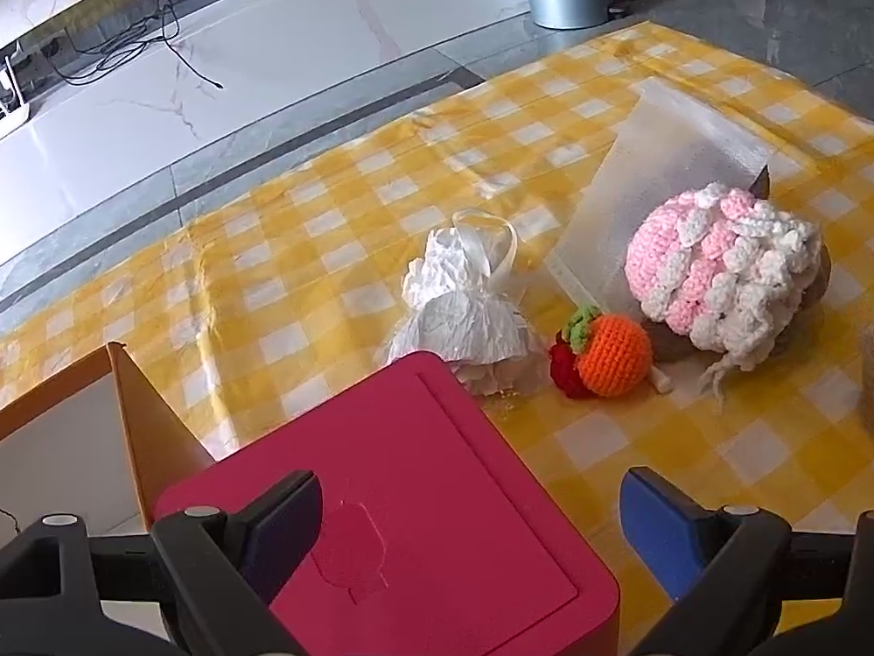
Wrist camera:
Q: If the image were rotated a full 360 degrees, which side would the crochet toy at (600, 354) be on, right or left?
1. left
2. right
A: 2
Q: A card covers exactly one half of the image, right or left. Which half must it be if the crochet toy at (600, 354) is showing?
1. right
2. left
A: 2
